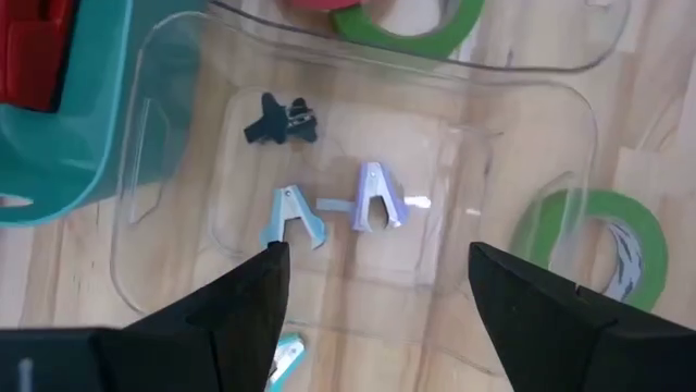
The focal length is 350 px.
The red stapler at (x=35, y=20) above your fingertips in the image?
yes
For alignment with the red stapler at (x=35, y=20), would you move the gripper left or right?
left
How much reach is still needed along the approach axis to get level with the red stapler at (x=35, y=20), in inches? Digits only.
7.1
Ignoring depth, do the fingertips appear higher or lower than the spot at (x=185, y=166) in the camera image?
lower
